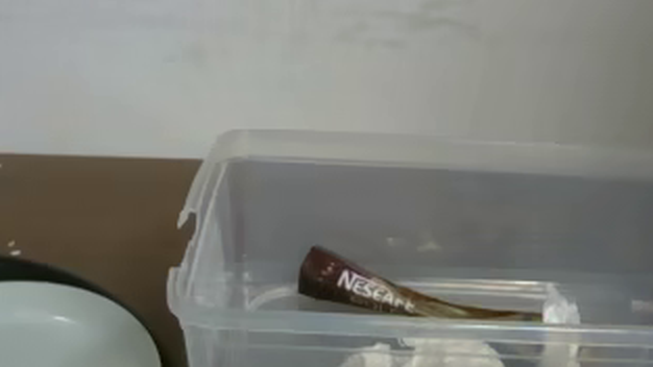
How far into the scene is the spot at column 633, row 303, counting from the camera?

approximately 17.2 inches

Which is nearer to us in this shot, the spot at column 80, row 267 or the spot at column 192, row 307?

the spot at column 192, row 307

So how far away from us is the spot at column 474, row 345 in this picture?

approximately 9.7 inches

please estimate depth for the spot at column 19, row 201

approximately 20.9 inches

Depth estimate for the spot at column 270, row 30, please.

approximately 22.6 inches

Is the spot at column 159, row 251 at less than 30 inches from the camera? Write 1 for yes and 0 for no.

1

